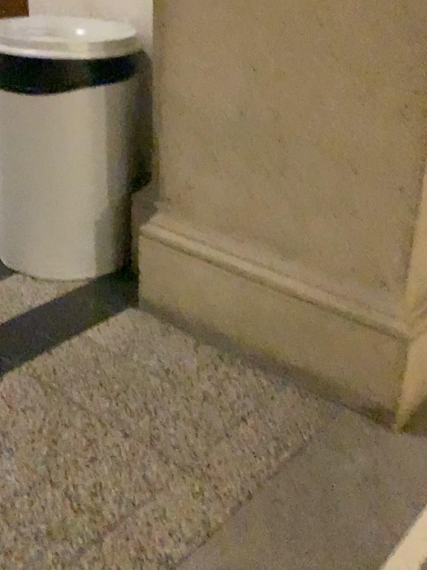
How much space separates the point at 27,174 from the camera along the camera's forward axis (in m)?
2.14

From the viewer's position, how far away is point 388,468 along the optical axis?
166 centimetres

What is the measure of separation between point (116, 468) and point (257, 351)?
0.49 m

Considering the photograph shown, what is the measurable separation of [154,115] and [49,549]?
1.16 meters

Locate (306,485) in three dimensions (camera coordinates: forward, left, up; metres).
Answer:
(1.60, -0.19, -0.41)

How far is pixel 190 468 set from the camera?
5.36 ft

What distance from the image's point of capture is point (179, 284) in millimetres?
2032

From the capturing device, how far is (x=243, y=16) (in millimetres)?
1639

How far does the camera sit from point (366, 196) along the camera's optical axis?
5.28ft

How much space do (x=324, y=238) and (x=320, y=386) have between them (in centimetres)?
38

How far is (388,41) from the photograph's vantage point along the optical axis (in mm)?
1449

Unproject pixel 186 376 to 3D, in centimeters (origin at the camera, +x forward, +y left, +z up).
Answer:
(192, 7, -23)

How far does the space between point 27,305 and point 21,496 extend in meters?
0.76

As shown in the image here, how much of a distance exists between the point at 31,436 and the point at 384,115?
3.39 ft

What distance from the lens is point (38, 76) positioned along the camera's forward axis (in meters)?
2.00

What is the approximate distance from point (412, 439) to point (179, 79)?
1.02 metres

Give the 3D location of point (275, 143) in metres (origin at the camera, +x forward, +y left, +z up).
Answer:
(1.71, -0.14, 0.33)

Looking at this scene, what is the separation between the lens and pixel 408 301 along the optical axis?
1.64 meters
